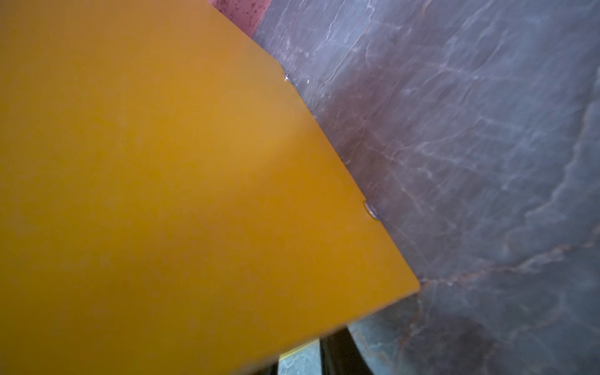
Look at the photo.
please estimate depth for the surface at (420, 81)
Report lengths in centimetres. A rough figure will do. 11 cm
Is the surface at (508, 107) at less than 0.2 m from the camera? yes
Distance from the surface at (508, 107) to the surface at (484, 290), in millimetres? 66 mm
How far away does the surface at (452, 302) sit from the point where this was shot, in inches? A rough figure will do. 3 in
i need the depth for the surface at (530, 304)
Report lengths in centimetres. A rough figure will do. 7 cm
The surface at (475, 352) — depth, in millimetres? 75 mm
